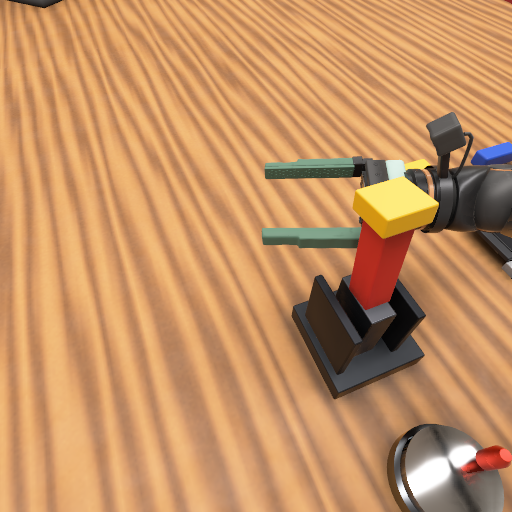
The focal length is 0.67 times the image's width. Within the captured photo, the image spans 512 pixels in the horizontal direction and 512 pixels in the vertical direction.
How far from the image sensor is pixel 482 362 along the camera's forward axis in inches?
17.59

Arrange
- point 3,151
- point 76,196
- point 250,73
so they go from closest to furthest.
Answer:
point 76,196, point 3,151, point 250,73

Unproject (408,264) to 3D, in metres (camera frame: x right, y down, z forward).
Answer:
(0.233, 0.013, 0.537)

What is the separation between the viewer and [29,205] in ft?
1.990

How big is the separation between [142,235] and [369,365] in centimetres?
38.8

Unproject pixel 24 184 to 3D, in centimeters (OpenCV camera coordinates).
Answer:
(-42.0, -13.0, 63.8)

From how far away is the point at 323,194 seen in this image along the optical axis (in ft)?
2.057

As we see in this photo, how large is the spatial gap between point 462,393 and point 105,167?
2.216 feet

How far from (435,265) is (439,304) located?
0.069 meters

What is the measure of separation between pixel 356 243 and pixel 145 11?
3.863ft

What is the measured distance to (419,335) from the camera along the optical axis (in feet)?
1.536

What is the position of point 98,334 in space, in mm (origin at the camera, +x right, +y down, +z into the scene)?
(-209, 104, 466)

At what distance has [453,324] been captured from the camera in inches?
18.81

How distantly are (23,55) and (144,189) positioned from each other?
0.663 metres

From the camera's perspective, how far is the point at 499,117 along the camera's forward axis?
77.5 cm

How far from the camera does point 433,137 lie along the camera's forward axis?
29.7 cm

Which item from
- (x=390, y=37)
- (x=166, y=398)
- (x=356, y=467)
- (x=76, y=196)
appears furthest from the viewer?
(x=390, y=37)

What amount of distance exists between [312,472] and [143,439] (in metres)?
0.188

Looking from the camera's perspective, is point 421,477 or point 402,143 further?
point 402,143

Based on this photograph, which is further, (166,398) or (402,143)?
(402,143)

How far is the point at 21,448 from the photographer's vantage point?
386mm

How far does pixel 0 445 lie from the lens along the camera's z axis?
1.273 feet
